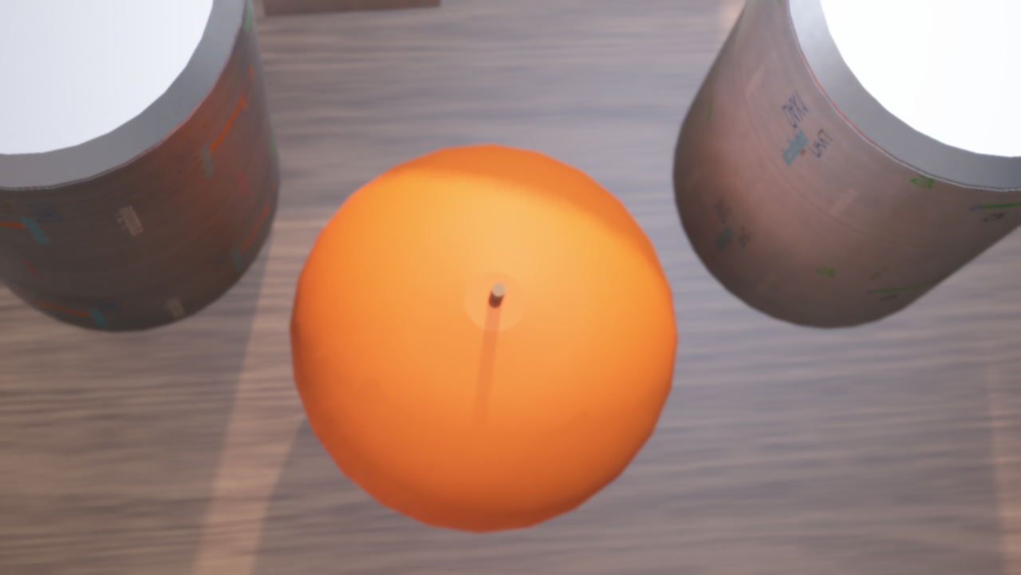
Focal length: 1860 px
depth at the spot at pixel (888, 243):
32.5 cm
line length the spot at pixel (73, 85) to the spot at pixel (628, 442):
12.5 cm
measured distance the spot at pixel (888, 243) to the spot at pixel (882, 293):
3.9 cm
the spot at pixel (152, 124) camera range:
27.7 cm
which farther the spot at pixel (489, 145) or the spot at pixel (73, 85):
the spot at pixel (489, 145)
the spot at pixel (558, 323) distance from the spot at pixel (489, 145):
4.4 cm
